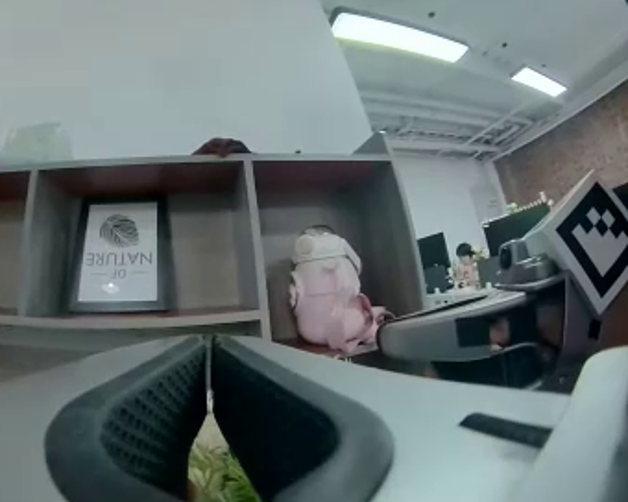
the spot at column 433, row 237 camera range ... 3219 millimeters
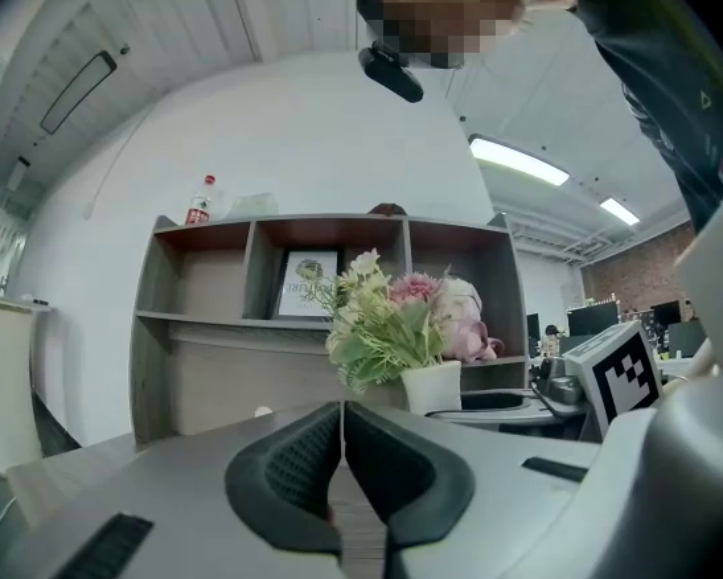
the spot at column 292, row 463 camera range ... 61 millimeters
